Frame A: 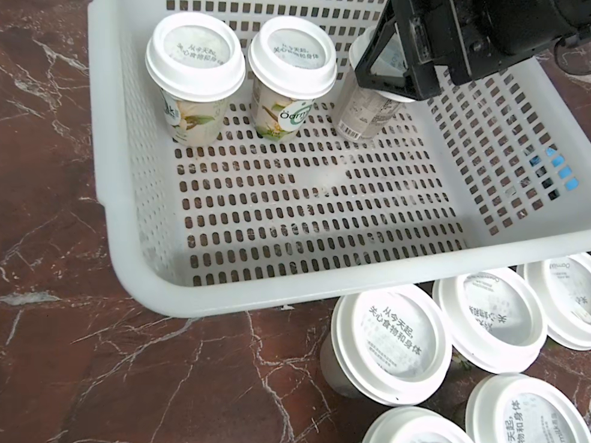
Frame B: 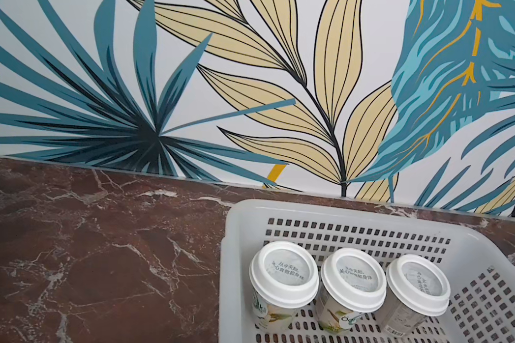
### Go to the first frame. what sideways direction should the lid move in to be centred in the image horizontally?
Right.

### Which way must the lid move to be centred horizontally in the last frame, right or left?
Left.

